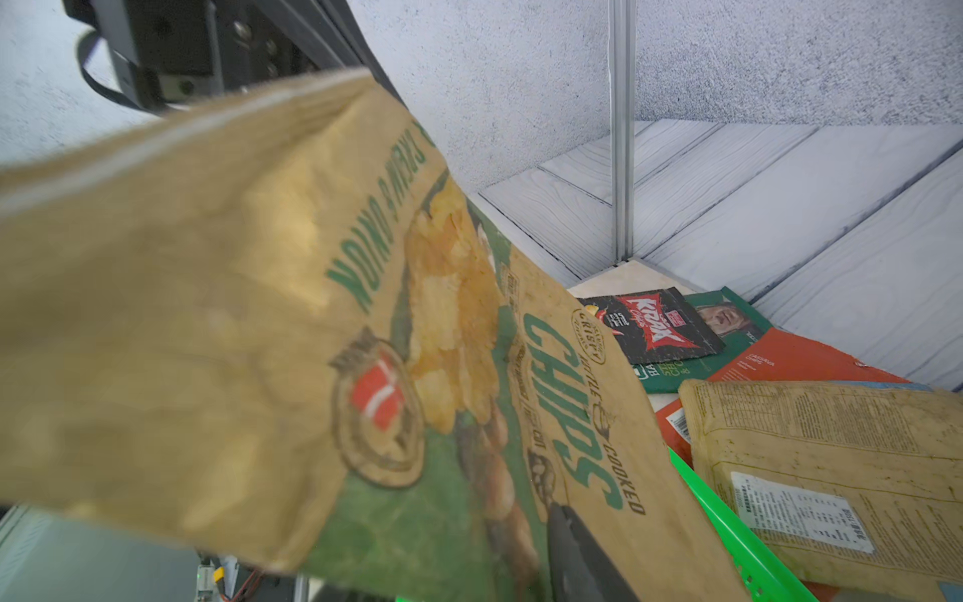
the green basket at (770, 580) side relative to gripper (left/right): right
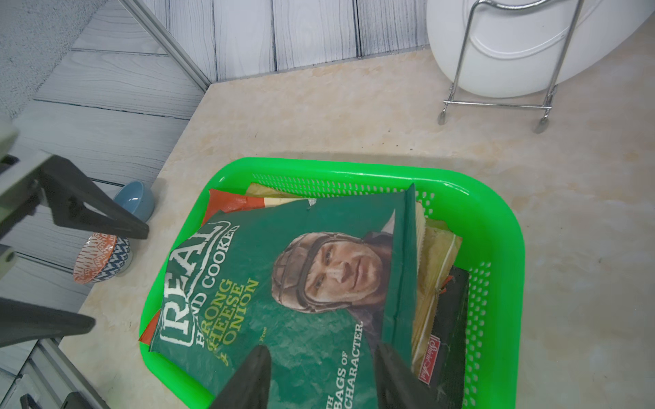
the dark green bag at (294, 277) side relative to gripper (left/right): left
